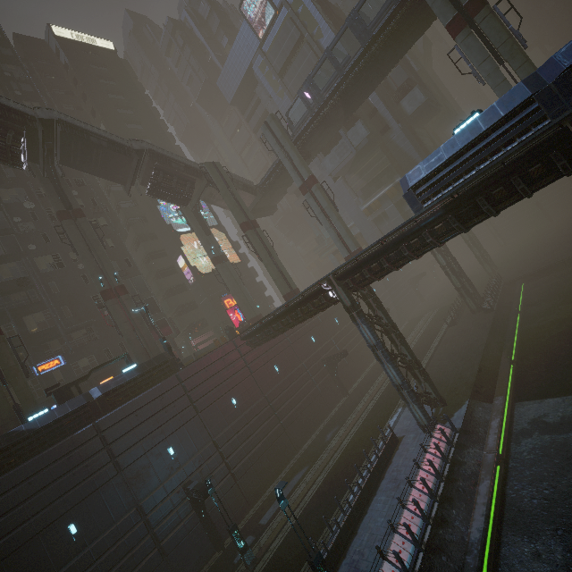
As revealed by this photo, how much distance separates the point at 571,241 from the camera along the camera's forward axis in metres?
37.1

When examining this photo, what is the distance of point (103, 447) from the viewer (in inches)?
731

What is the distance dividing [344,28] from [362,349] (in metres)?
34.1

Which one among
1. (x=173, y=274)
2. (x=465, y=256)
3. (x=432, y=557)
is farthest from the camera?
(x=465, y=256)

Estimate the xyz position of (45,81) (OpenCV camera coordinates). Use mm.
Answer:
(-36135, -30638, 42906)

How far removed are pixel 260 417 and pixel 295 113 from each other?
3890cm

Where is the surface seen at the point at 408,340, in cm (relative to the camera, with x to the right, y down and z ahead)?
(1631, 718, 3797)

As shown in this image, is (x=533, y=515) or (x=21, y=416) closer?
(x=533, y=515)

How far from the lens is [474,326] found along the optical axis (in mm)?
29906

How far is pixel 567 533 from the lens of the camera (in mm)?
10656

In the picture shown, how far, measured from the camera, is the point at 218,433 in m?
23.4

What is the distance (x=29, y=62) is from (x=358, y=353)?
61.3 meters

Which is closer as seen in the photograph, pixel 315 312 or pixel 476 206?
pixel 476 206

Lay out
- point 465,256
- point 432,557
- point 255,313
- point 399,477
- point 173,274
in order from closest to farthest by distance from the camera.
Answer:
1. point 432,557
2. point 399,477
3. point 255,313
4. point 173,274
5. point 465,256

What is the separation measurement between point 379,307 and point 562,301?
19.8 meters

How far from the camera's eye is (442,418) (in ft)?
62.4

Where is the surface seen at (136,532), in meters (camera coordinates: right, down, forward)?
(-9.28, 15.27, 17.73)

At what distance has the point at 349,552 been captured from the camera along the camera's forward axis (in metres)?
13.8

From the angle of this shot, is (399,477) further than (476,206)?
Yes

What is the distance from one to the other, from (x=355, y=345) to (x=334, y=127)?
2632 centimetres

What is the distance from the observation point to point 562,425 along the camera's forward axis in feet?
48.6

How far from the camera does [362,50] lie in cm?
2445

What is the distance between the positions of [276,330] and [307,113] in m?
22.7
